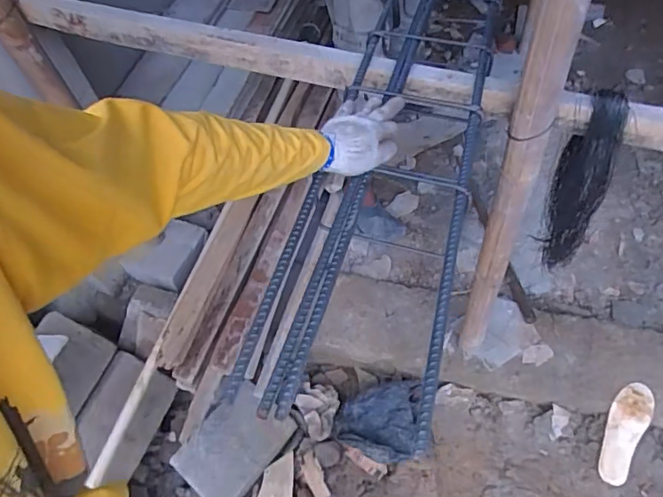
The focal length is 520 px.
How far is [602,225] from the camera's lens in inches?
74.15

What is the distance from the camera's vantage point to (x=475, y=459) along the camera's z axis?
149.3 centimetres

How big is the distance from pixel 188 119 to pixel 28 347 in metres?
0.251

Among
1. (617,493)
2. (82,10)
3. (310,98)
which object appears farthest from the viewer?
(310,98)

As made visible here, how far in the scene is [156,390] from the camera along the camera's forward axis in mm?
1635

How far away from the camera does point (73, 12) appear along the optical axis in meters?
1.104

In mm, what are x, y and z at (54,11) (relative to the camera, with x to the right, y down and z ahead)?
(-601, -515, 1110)

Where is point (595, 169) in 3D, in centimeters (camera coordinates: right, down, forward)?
(46.0, -13.9, 89.9)

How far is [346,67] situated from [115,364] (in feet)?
3.910

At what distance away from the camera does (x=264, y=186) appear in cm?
62.7

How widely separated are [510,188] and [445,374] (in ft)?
2.641

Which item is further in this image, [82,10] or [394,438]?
[394,438]

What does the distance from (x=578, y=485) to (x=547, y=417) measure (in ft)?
0.585

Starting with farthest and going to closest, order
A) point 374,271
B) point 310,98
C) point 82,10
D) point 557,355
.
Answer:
point 310,98 → point 374,271 → point 557,355 → point 82,10

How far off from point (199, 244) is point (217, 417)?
1.899 ft

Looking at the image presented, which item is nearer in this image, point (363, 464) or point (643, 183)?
point (363, 464)

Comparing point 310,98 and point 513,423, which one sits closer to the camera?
point 513,423

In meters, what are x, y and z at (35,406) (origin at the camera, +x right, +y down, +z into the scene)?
(-0.200, 0.106, 0.362)

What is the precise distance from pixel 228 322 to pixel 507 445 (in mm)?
878

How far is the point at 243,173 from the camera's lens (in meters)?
0.557

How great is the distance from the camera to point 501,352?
1.554m

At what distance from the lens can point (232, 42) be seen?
989 mm

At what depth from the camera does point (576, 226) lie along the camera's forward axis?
1038mm
